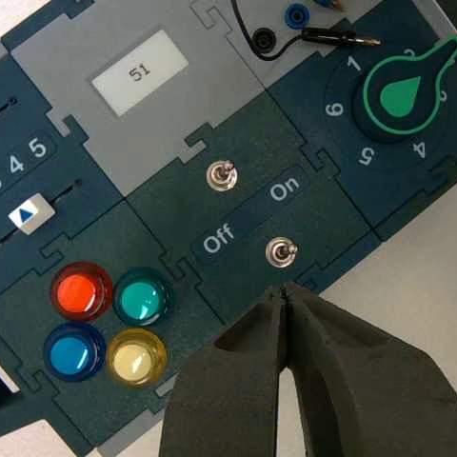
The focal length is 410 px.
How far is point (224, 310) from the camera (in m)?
0.232
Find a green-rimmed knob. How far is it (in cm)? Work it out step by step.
Location: (398, 95)
Edges: (400, 55), (424, 128)
Span in the image = √((424 − 400)² + (128 − 55)²) = 77 px
Real span ≈ 4.1 cm
Depth = focal length × real span ÷ span in the image = 410 × 4.1 ÷ 77 = 21.8 cm
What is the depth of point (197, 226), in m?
0.230
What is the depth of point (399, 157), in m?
0.237
